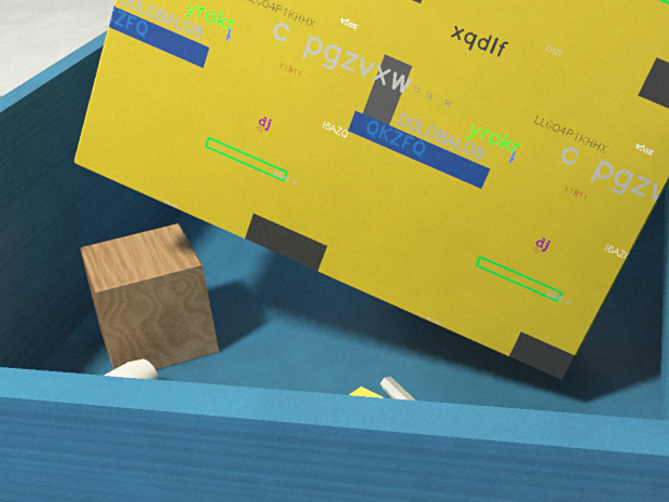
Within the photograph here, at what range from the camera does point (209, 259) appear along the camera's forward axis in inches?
22.09

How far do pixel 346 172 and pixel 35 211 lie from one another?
0.532 feet

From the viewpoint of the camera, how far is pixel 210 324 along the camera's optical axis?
1.539 ft

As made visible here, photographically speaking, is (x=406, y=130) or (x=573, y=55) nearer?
(x=573, y=55)

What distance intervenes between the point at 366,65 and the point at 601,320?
17.3cm

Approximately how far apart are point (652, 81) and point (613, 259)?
67 mm

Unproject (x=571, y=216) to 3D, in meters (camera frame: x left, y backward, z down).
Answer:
(-0.087, -0.377, -0.013)

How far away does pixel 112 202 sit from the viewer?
540mm

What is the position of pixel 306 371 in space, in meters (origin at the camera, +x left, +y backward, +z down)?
(0.012, -0.455, 0.053)

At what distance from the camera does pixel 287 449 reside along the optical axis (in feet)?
0.767

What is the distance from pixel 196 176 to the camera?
1.346 feet

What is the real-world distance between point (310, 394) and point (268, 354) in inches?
9.24

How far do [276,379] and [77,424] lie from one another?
0.208 meters

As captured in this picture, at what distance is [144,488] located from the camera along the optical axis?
253 millimetres

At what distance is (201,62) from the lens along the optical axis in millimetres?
393

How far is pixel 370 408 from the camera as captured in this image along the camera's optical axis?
0.758 ft

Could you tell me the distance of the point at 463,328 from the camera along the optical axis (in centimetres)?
40.3

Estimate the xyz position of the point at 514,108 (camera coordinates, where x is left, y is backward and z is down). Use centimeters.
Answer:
(-6.4, -36.9, -5.1)

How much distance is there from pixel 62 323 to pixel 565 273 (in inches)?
9.71
